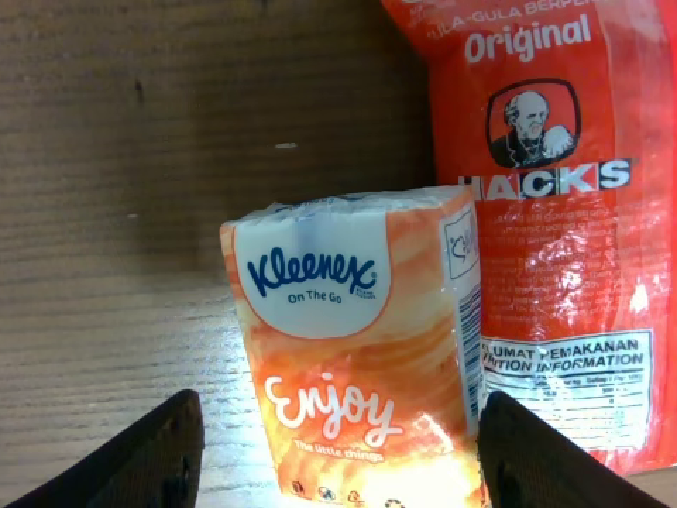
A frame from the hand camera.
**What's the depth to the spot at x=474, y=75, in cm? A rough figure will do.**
9 centimetres.

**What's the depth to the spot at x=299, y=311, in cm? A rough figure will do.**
9 centimetres.

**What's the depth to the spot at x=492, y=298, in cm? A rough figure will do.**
10 centimetres.

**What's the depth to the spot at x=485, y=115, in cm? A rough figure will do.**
9 centimetres.

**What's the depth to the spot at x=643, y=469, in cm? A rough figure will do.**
11 centimetres.

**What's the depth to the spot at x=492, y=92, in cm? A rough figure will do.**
9 centimetres.

